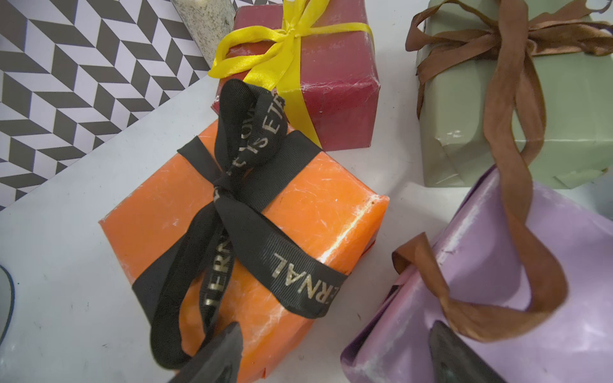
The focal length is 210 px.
Euclidean distance point (266, 257) to the black lettered bow @ (238, 173) (centimeters):
5.0
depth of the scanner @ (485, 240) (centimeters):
can't see any scanner
lilac box pixel:
(554, 348)
orange box pixel:
(299, 213)
